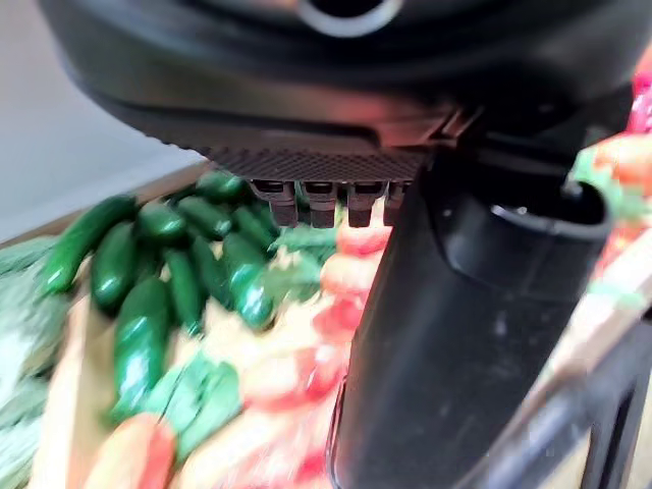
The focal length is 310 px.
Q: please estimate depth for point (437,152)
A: Estimated at 5.6 cm.
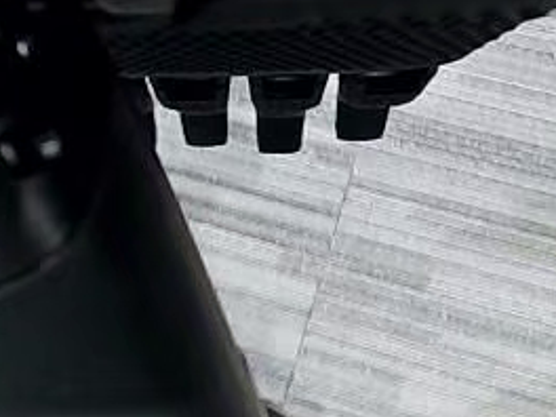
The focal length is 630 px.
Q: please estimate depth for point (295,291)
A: Estimated at 64.3 cm.
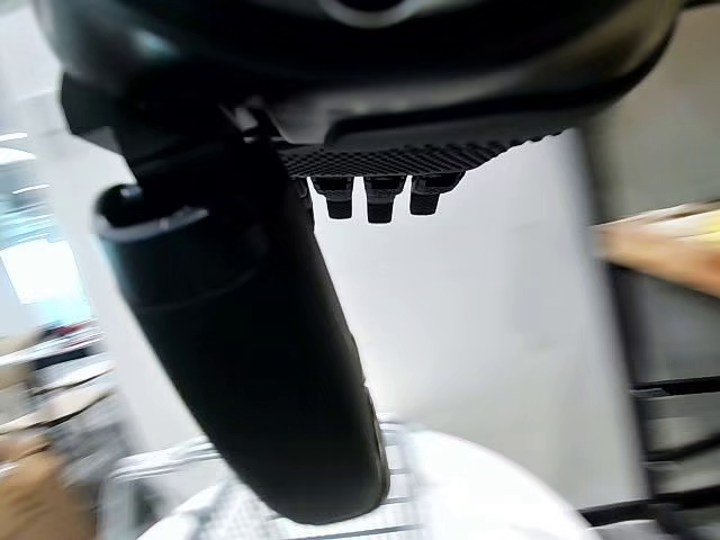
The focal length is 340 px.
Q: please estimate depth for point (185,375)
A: Estimated at 6.1 cm.
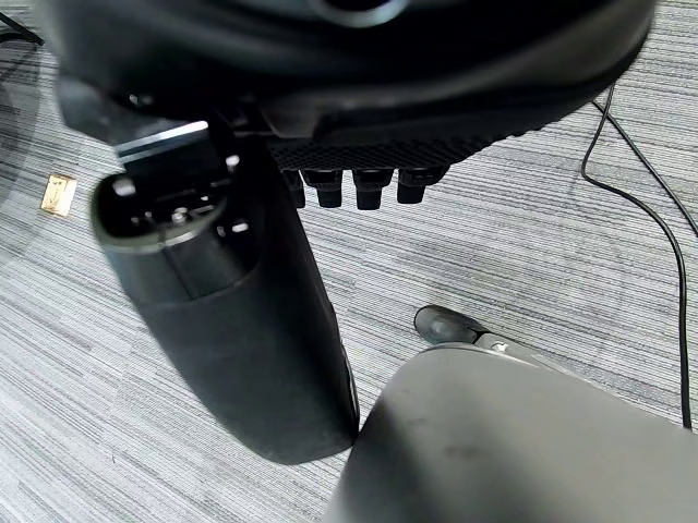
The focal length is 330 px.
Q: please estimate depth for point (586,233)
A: Estimated at 54.6 cm.
